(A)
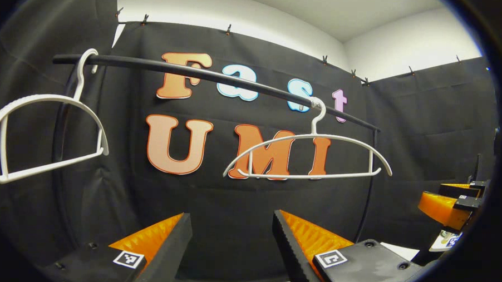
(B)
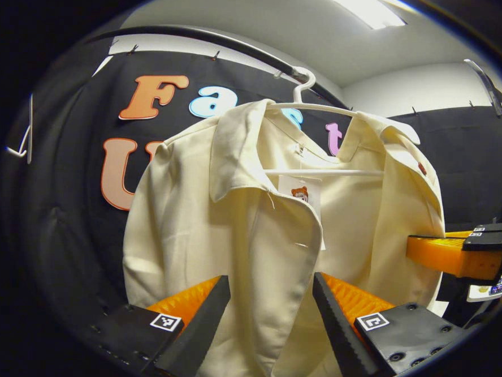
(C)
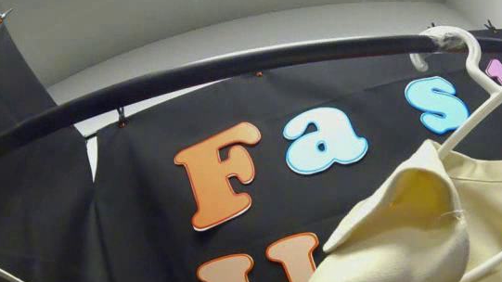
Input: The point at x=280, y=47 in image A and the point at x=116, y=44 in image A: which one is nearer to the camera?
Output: the point at x=116, y=44 in image A
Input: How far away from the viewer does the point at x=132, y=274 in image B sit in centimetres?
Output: 17 cm
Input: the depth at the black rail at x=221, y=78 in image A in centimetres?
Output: 26 cm
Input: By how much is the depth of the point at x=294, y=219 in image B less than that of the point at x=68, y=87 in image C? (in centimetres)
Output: 146 cm
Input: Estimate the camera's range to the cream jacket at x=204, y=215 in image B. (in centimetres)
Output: 17 cm
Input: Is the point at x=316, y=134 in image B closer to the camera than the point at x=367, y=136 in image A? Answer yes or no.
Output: yes
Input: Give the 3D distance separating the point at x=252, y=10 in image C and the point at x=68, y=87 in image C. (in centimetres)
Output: 129 cm
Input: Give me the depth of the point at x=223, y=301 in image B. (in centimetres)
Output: 11 cm
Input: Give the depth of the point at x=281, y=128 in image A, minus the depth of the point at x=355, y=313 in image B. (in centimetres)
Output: 91 cm
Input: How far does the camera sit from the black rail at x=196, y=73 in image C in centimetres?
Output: 18 cm
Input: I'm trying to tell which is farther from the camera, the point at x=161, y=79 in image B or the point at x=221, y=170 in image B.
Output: the point at x=161, y=79 in image B
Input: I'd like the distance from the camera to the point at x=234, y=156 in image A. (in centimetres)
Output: 89 cm
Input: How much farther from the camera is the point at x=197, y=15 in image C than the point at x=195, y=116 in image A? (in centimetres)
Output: 87 cm
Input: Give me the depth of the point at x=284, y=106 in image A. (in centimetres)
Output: 98 cm
